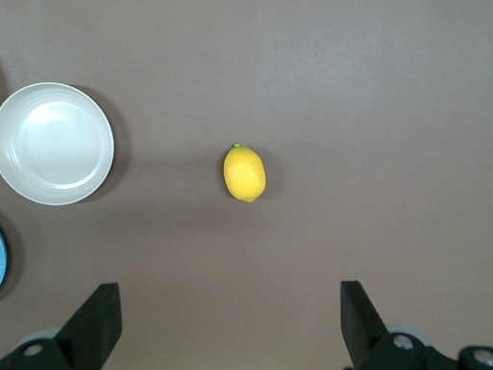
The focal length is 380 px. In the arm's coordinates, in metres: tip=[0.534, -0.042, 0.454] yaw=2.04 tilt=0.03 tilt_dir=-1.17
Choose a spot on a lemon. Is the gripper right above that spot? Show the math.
Lemon: pixel (244, 170)
Where the gripper would land: (253, 159)
Error right in the picture ≈ -0.013 m
Error up in the picture ≈ -0.016 m
Picture right, in the arm's axes = (cos(yaw), sin(yaw)) = (cos(2.04), sin(2.04)) = (-0.452, 0.892)
Picture up, in the arm's axes = (-sin(yaw), cos(yaw)) = (-0.892, -0.452)
Move = error right · picture right + error up · picture up = -0.013 · (-0.452, 0.892) + (-0.016) · (-0.892, -0.452) = (0.020, -0.004) m
New position = tip + move = (0.534, -0.042) + (0.020, -0.004) = (0.554, -0.046) m
Length of the move = √(0.020² + (-0.004)²) = 0.02040 m
Lined up (within 0.02 m)? 0.02040 ≥ 0.02, so no
